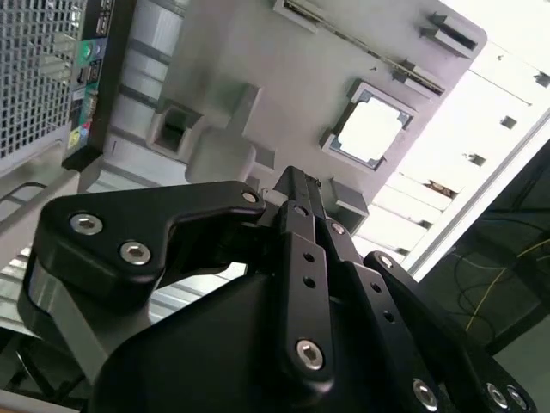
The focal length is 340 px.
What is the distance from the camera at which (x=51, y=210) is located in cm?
7.1

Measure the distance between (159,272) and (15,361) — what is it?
2329 millimetres

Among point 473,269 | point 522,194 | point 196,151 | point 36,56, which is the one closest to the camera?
point 196,151

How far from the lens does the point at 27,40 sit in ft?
0.57

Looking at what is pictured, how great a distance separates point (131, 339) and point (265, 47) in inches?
9.94

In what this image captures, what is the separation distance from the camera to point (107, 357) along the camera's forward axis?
0.06 m

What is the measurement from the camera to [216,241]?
108 mm

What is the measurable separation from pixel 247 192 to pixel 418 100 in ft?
0.73

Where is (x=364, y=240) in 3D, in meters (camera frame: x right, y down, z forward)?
(0.097, 0.039, 0.364)

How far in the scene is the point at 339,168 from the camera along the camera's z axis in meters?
0.32

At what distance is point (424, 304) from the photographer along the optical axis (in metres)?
0.10

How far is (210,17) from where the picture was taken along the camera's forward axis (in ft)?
0.84

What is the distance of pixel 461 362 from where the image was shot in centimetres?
8.7

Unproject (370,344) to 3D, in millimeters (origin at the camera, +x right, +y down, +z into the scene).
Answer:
(23, 33, 79)

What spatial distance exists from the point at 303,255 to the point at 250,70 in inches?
8.57

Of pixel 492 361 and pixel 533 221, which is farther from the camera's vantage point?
pixel 533 221

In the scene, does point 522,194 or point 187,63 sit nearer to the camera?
point 187,63

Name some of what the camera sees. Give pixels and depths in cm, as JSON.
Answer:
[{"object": "cpu", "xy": [371, 132], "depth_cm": 28.3}]
